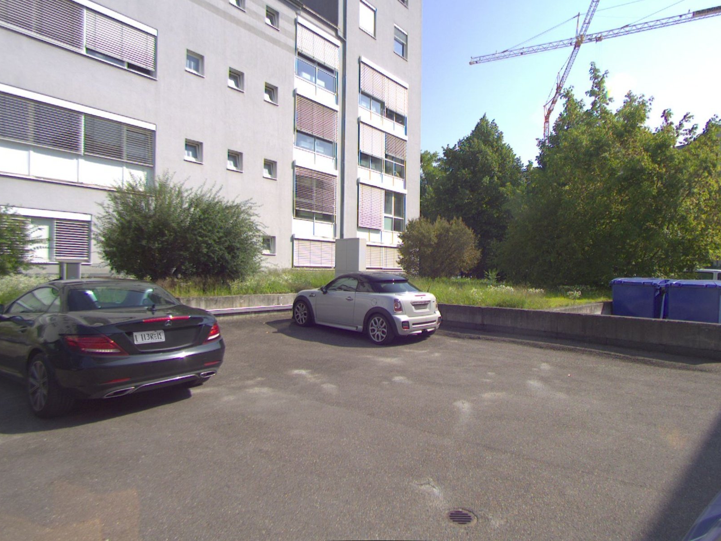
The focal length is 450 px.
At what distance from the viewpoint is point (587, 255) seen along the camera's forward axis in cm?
1647

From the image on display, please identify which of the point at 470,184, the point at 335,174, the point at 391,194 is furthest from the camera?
the point at 470,184

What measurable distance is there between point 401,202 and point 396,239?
2.32 metres

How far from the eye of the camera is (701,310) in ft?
35.0

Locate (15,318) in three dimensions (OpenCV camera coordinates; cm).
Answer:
(-391, 52, 526)

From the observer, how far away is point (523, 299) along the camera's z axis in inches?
395

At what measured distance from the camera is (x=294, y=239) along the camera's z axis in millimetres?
19713

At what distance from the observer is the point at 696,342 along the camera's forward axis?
717cm

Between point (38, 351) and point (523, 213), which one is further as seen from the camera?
point (523, 213)

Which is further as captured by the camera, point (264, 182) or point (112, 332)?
point (264, 182)

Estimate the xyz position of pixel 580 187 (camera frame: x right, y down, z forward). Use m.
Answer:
(9.03, -3.27, 17.90)

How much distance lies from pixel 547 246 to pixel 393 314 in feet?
35.0

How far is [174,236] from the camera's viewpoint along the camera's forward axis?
1070cm

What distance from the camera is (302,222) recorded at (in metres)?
20.2

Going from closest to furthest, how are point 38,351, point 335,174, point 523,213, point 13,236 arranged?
1. point 38,351
2. point 13,236
3. point 523,213
4. point 335,174

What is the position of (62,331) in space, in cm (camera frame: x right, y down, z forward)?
(-279, 55, 434)

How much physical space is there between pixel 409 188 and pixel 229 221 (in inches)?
656

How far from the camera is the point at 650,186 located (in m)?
14.4

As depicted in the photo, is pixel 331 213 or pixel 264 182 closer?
pixel 264 182

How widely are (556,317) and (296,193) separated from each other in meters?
17.5

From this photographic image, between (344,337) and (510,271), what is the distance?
11239 mm

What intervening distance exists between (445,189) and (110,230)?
27.5m

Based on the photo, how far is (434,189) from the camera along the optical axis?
34.0m
